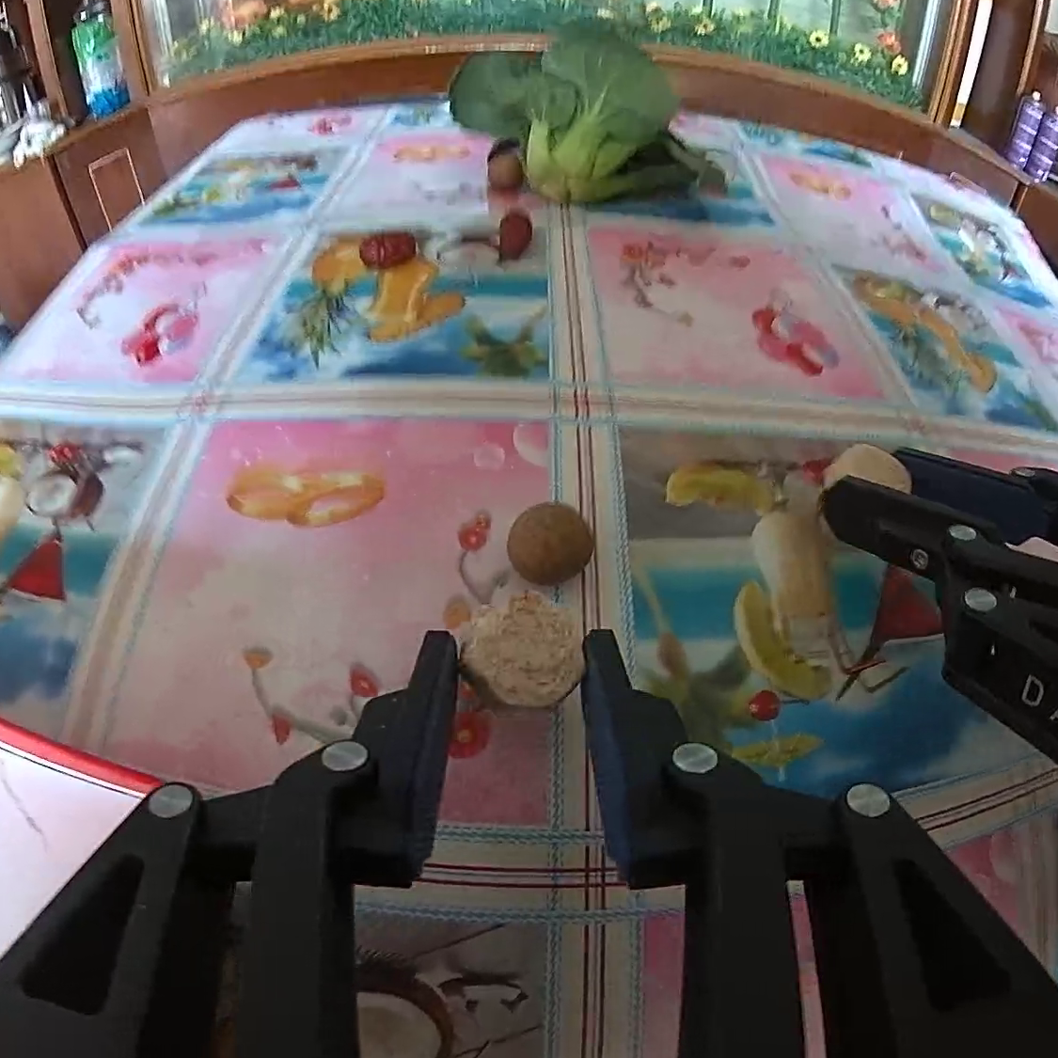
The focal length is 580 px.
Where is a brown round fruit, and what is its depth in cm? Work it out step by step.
Pixel: (548, 543)
Edge pixels: (519, 575), (580, 513)
Size in pixels = √((580 − 519)² + (575 − 513)²) = 87 px
Physical size ≈ 2.2 cm
Distance = focal length × physical size / size in pixels = 580 × 2.2 / 87 = 14.7 cm
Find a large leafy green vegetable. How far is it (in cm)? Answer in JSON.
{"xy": [581, 115], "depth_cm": 26.0}
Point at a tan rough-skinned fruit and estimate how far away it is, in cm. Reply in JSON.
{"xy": [521, 652], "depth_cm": 11.1}
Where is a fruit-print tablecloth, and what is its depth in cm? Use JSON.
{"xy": [709, 336], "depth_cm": 22.6}
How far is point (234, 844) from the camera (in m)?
0.063
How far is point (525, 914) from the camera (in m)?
0.106
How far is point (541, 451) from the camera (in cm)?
18.5
